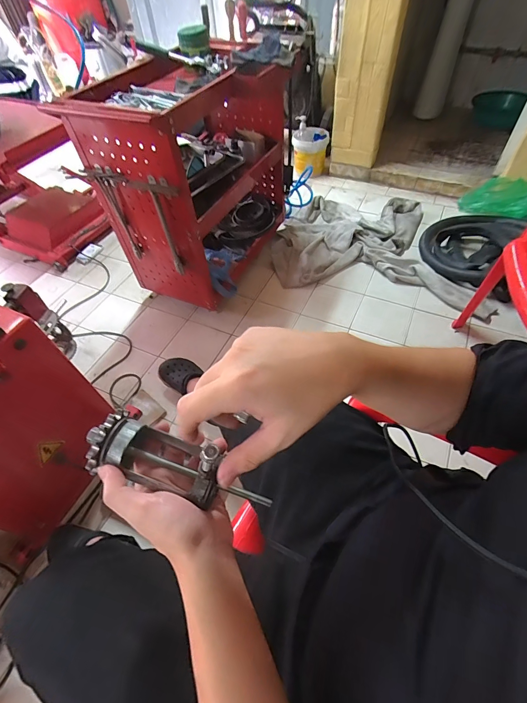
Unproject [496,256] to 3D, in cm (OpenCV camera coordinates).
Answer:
(99.3, -40.7, 143.5)

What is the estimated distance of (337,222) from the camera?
5.515 feet

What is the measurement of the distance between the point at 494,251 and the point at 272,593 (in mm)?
1627

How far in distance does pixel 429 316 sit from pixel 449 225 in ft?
1.876

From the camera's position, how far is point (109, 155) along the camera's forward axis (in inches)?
37.59

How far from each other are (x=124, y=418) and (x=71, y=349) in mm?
1231

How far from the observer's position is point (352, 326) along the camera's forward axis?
132.7 centimetres

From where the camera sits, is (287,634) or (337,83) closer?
(287,634)

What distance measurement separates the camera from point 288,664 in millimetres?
312

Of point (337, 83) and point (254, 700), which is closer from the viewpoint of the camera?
point (254, 700)

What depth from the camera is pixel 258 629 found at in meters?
0.256

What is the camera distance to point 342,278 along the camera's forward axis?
4.871 feet

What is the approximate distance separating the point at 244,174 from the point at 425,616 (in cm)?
154.7

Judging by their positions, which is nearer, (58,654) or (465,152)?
(58,654)

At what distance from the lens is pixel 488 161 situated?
6.665ft

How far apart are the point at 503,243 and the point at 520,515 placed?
1676mm

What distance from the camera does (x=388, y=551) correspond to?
0.953 feet

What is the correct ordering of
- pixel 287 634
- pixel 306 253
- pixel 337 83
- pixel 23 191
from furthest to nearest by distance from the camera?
pixel 23 191, pixel 337 83, pixel 306 253, pixel 287 634

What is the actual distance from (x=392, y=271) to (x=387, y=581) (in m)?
1.377

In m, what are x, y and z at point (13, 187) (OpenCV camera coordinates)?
(-1.514, -0.991, 2.037)

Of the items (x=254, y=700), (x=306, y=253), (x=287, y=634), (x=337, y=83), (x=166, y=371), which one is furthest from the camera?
(x=337, y=83)

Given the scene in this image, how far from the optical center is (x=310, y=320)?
135.2 centimetres

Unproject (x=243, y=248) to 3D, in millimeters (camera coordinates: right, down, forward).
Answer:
(-91, -461, 1510)
